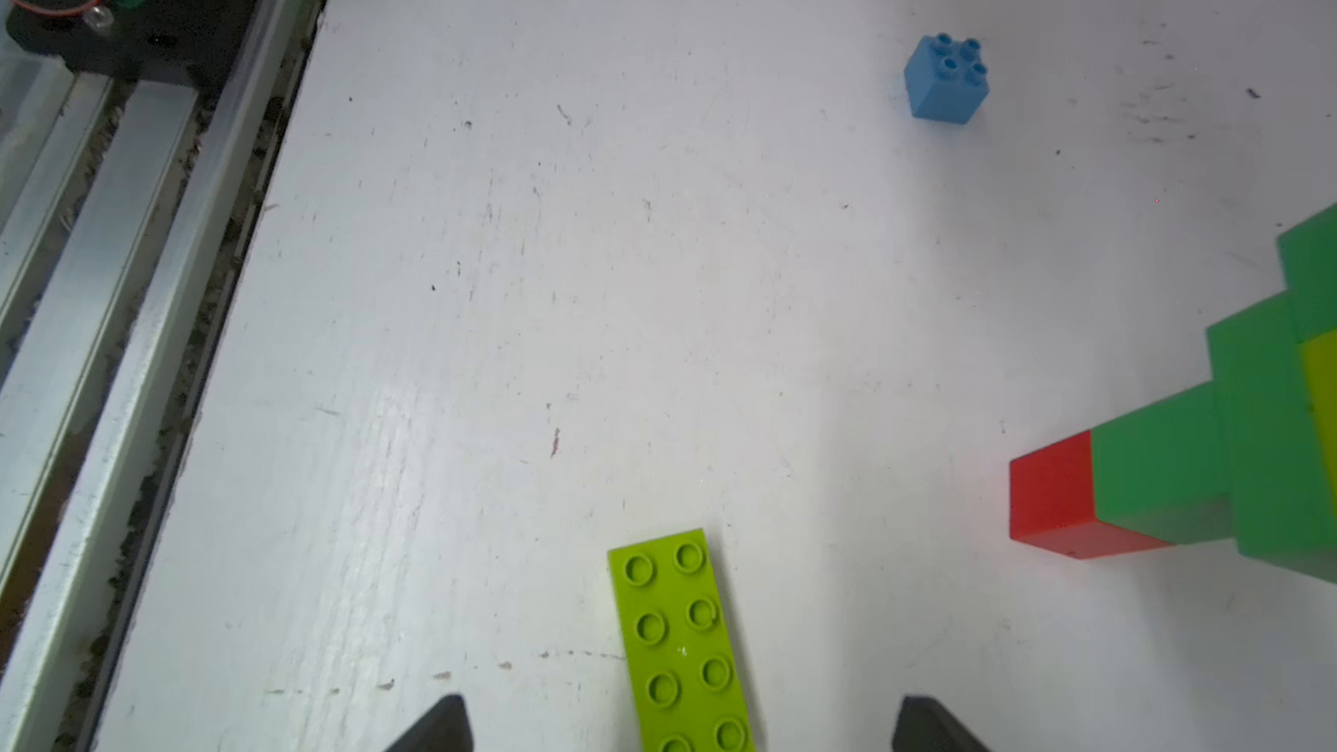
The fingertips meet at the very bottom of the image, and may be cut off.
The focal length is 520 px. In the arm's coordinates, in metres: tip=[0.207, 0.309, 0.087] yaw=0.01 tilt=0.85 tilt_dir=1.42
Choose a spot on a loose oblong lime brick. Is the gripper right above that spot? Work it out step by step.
Loose oblong lime brick: pixel (681, 653)
Going straight down, the gripper lands at: (642, 698)
Offset right in the image ≈ 0.012 m
Offset up in the image ≈ 0.012 m
Image right, in the arm's axes = (cos(yaw), sin(yaw)) = (cos(0.01), sin(0.01)) = (1.000, 0.010)
Image up, in the arm's axes = (-sin(yaw), cos(yaw)) = (-0.010, 1.000)
Move = offset right × image right + offset up × image up = 0.012 × (1.000, 0.010) + 0.012 × (-0.010, 1.000) = (0.012, 0.012) m
Goal = tip + move = (0.207, 0.309) + (0.012, 0.012) = (0.219, 0.321) m
Distance to move = √(0.012² + 0.012²) = 0.017 m
Lined up (within 0.02 m)? 0.017 < 0.02, so yes
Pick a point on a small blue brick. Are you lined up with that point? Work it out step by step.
Small blue brick: pixel (946, 81)
Going straight down, the gripper lands at: (642, 698)
Offset right in the image ≈ 0.144 m
Offset up in the image ≈ 0.264 m
Image right, in the arm's axes = (cos(yaw), sin(yaw)) = (cos(0.01), sin(0.01)) = (1.000, 0.010)
Image up, in the arm's axes = (-sin(yaw), cos(yaw)) = (-0.010, 1.000)
Move = offset right × image right + offset up × image up = 0.144 × (1.000, 0.010) + 0.264 × (-0.010, 1.000) = (0.141, 0.265) m
Goal = tip + move = (0.207, 0.309) + (0.141, 0.265) = (0.348, 0.574) m
Distance to move = √(0.141² + 0.265²) = 0.300 m
Lined up (within 0.02 m)? 0.300 ≥ 0.02, so no
